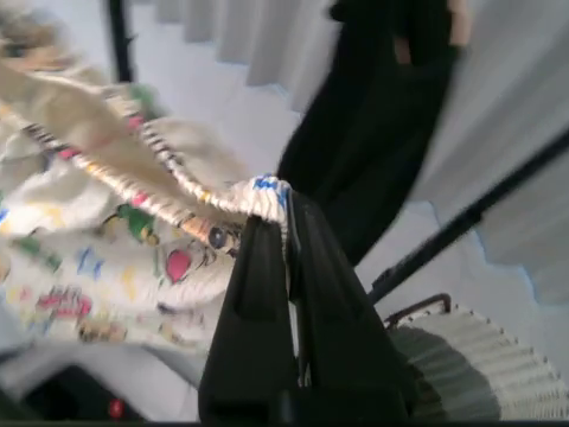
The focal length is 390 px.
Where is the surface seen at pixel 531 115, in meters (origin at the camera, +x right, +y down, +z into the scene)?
(0.670, -0.267, 1.096)

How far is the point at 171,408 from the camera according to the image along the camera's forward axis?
731 millimetres

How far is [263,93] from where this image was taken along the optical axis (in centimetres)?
161.7

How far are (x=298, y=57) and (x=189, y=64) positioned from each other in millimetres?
475

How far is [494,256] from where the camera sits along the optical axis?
1.456 m

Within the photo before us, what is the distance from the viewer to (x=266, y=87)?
5.369ft

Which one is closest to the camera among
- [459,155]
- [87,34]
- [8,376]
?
[8,376]

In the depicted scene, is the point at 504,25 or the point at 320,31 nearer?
the point at 504,25

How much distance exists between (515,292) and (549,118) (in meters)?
0.636

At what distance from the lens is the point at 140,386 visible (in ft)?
2.418

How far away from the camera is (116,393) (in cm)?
71.8

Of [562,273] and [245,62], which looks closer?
[562,273]

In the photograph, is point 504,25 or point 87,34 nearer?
point 504,25

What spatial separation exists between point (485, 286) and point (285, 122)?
37.42 inches

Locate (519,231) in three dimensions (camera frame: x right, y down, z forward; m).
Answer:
(0.786, 0.062, 1.350)

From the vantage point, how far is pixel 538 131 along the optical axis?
1.107m

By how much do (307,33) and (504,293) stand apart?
1149mm

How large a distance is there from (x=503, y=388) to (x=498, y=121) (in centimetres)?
72.0

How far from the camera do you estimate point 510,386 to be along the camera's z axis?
844mm

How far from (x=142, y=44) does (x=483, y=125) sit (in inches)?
53.00

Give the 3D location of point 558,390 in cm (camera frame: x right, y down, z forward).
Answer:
(51.9, 33.7, 76.6)

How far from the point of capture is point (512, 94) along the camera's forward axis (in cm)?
107.2

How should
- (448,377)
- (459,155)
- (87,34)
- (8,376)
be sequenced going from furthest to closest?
(87,34) → (459,155) → (448,377) → (8,376)
